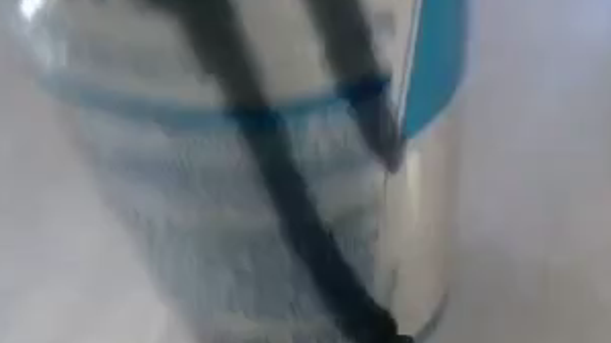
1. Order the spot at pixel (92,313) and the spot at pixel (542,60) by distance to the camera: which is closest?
The spot at pixel (92,313).
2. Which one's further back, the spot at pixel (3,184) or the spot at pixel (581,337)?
The spot at pixel (3,184).
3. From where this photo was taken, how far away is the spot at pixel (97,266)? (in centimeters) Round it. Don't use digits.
Sixteen centimetres.
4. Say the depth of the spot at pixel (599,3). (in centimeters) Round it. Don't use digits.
Twenty-one centimetres.
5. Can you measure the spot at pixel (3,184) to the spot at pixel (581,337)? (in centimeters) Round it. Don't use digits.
Fifteen centimetres.
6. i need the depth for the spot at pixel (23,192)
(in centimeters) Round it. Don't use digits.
Eighteen centimetres.
